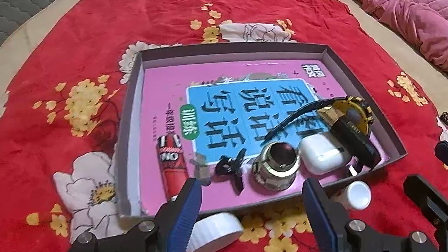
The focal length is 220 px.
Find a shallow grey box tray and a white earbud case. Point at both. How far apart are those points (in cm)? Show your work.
Shallow grey box tray: at (135, 103), depth: about 23.3 cm
White earbud case: at (319, 156), depth: about 21.2 cm
Difference across the image: about 21.1 cm
Depth difference = 23.3 - 21.2 = 2.1 cm
Straight-line distance = sqrt(difference across the image^2 + depth difference^2) = sqrt(21.1^2 + 2.1^2) = 21.2 cm
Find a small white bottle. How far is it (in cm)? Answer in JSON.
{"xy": [357, 194], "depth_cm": 17.6}
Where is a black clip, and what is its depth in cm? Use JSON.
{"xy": [233, 168], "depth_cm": 19.8}
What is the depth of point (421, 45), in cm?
56.9
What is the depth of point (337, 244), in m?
0.068
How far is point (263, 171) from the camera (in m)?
0.194
